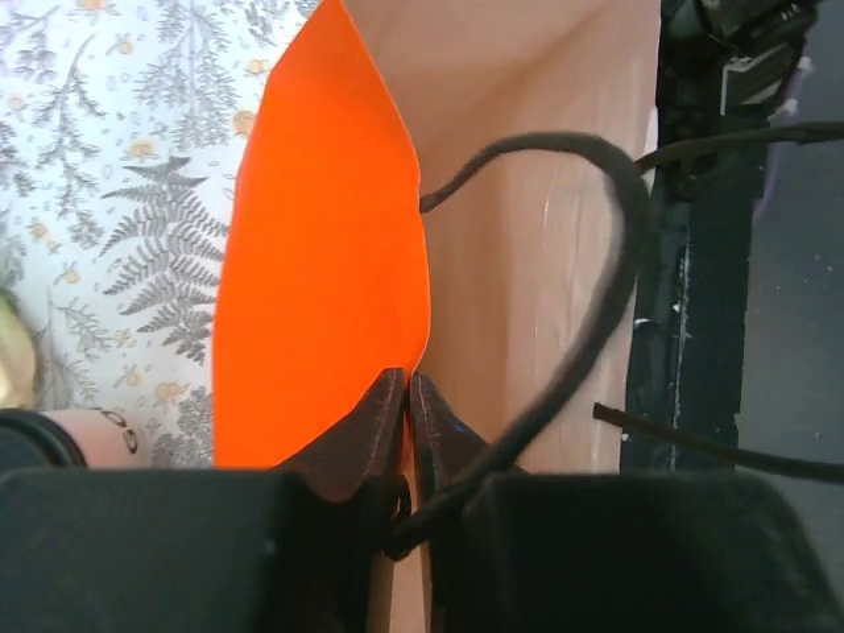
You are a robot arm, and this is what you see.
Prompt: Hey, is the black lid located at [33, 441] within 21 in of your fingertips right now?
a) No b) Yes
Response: b) Yes

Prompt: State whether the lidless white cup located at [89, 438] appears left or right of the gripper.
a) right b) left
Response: b) left

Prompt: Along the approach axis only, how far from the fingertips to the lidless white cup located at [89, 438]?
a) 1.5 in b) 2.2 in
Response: b) 2.2 in

